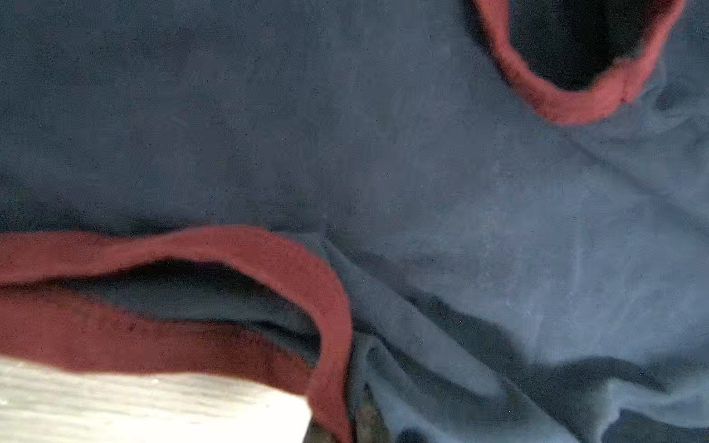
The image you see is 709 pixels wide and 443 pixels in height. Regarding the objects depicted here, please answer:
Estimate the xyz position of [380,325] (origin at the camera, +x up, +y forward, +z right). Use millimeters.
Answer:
(-33, 102, 9)

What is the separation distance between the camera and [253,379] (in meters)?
0.096

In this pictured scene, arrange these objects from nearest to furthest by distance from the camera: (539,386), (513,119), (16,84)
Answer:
(16,84) < (513,119) < (539,386)

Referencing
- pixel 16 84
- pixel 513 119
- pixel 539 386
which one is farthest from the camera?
pixel 539 386

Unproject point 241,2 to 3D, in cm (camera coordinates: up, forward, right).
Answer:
(5.3, 7.9, -3.0)

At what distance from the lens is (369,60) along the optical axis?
8.9 cm

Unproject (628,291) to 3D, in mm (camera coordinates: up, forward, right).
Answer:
(-26, 124, 108)

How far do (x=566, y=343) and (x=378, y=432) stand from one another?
0.305 ft

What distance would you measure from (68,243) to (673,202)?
0.655 ft

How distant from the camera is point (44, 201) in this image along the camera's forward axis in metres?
0.074

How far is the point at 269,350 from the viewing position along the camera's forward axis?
9.6 cm

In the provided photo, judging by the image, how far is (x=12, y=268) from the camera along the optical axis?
0.070 metres

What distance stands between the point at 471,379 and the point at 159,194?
0.391ft

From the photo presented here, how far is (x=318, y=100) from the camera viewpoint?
89 millimetres

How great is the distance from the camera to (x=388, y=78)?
0.299 feet

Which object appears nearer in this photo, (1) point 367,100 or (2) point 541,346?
(1) point 367,100

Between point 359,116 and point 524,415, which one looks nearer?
point 359,116

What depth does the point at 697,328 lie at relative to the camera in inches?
5.24

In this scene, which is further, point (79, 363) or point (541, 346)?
point (541, 346)

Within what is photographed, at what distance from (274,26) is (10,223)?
83 millimetres

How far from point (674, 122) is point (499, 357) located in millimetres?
98

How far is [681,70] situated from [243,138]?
146 mm

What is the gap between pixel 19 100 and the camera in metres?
0.071
